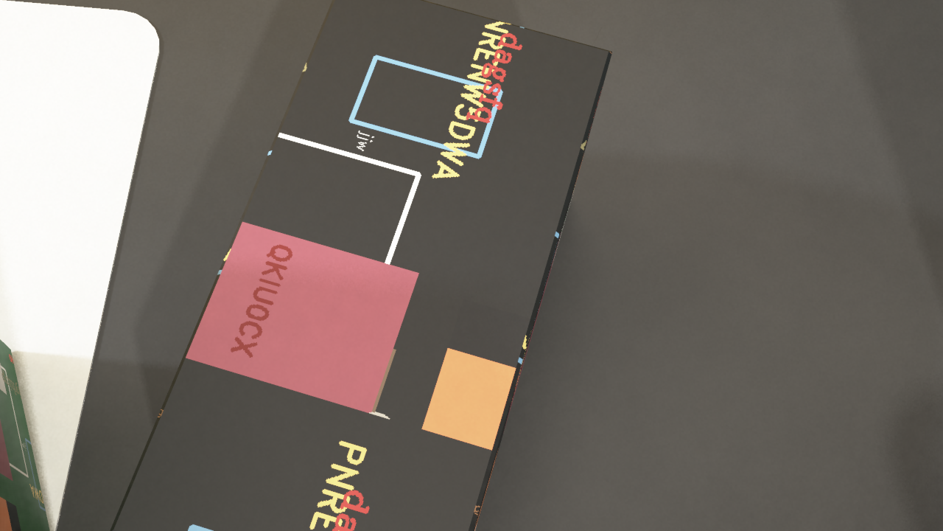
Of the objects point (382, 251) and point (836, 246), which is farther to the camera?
point (836, 246)

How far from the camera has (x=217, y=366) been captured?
0.705 ft

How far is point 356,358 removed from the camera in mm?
217

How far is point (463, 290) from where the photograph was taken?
0.223 meters

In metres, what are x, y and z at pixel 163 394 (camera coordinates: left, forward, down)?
(0.079, 0.288, 0.033)

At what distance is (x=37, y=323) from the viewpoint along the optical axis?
0.293m

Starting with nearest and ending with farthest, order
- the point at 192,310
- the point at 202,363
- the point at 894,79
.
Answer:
the point at 202,363 → the point at 192,310 → the point at 894,79

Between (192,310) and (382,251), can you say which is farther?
(192,310)

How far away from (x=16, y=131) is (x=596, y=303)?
6.62 inches

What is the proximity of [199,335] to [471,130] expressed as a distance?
7.0 centimetres

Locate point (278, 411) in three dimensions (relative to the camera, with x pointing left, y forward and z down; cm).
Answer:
(3.6, 21.2, 2.8)

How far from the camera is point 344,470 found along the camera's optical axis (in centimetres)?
20.8

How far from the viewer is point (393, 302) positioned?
22.1 cm

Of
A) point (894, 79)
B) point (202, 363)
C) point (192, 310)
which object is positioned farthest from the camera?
point (894, 79)

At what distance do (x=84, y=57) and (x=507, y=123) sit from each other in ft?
0.494

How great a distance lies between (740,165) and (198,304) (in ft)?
0.512

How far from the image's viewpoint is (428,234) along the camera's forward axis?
0.227 m

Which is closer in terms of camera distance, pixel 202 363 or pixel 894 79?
pixel 202 363

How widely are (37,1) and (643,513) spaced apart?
227 millimetres

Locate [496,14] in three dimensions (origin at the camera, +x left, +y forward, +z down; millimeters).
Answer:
(-7, 338, -75)

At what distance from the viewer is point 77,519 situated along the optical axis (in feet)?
0.902

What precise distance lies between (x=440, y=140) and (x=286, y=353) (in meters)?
0.056

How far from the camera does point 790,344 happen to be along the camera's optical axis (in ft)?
0.986
